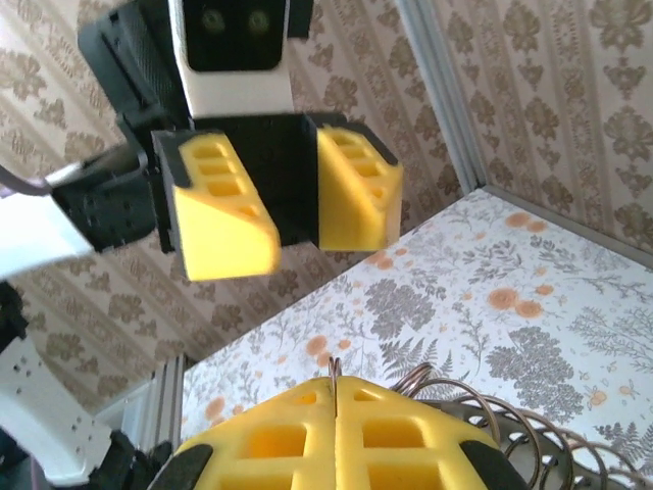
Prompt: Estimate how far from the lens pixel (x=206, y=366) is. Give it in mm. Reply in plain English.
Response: Roughly 775 millimetres from the viewpoint.

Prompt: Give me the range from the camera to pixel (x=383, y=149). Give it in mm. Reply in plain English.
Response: Roughly 170 millimetres from the viewpoint.

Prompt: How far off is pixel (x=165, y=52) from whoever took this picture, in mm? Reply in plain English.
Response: 216 millimetres, roughly.

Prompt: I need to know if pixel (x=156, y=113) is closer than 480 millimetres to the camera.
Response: yes

